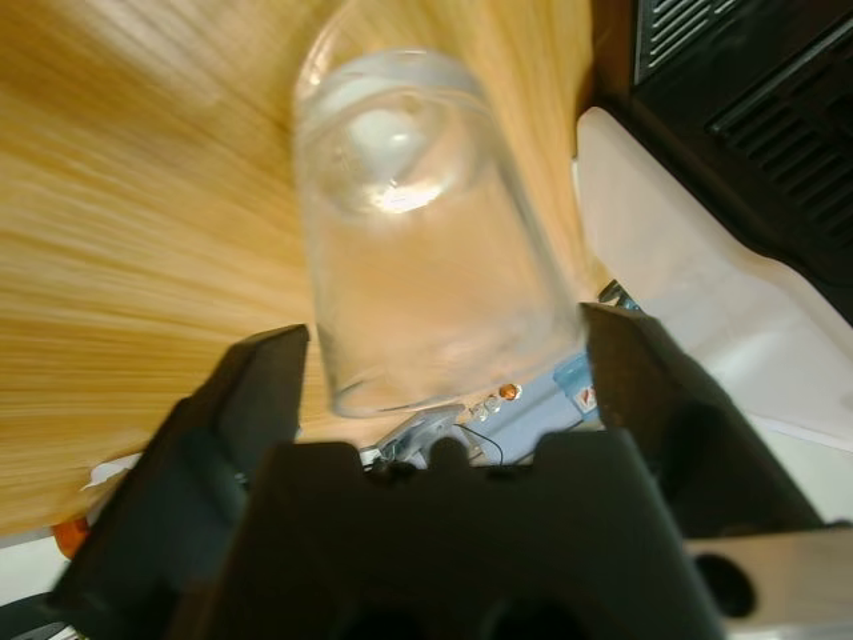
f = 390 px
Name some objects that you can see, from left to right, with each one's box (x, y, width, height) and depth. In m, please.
- white plastic panel: [578, 109, 275, 342], 0.157 m
- black plastic device: [593, 0, 260, 323], 0.135 m

